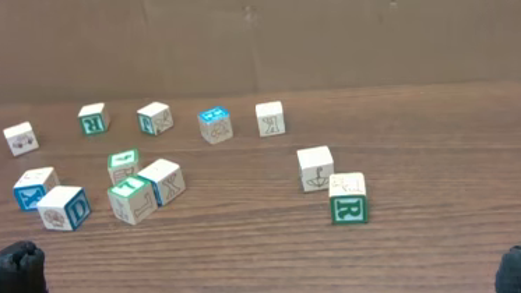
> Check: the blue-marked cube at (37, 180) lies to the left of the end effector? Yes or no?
yes
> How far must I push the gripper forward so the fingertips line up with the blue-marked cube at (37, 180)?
About 30.8 centimetres, forward only.
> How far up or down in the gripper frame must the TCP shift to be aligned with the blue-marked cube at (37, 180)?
Shift 19.2 centimetres down.
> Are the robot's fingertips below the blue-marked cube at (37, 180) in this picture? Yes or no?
Yes.
